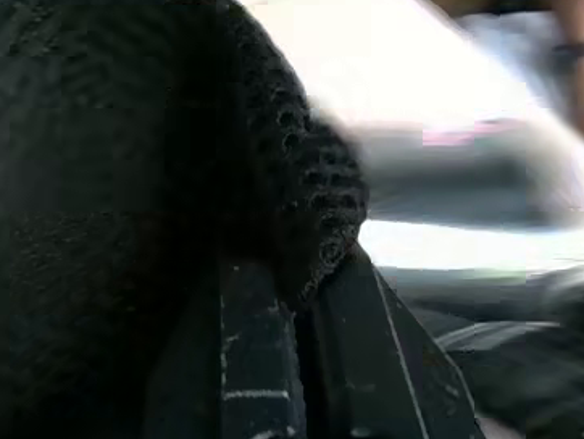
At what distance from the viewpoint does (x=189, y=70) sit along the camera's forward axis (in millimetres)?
91

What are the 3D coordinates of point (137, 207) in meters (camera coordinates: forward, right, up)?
(0.092, -0.023, 0.002)

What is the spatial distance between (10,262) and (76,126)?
2.2 cm

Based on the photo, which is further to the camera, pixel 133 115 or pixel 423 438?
pixel 133 115

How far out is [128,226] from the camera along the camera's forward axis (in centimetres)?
9.2

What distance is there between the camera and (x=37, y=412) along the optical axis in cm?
8.9

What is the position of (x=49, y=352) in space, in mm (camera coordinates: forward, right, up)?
(89, -35, -19)

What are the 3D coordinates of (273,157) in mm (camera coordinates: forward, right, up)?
(75, -2, 7)

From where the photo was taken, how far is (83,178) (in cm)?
9.1

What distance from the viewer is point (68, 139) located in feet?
0.296

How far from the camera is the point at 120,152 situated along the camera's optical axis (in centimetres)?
9.2

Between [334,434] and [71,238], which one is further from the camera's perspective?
[71,238]

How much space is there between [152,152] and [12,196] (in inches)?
0.84

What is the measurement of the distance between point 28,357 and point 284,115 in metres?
0.050

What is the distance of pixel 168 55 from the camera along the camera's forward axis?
92mm

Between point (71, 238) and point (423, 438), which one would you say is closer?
point (423, 438)

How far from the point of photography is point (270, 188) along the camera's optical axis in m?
0.075

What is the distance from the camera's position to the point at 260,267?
0.245 ft

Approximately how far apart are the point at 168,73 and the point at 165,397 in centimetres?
5.0

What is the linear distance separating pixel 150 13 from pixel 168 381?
0.057 m
